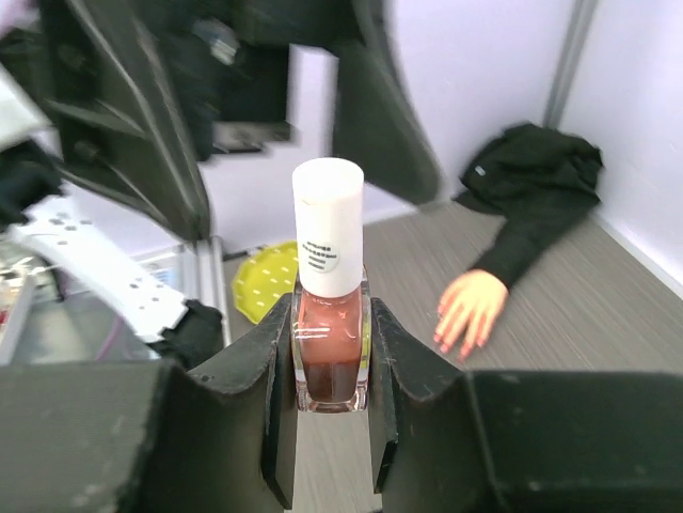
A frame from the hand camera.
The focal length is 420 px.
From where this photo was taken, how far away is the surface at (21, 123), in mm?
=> Approximately 297 mm
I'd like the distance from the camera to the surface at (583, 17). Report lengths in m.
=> Approximately 0.721 m
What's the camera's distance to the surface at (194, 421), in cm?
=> Approximately 4.4 cm
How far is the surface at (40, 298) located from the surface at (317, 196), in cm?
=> Approximately 88.9 cm
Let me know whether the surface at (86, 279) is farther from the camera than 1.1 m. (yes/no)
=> No
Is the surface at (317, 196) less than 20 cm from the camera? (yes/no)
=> Yes
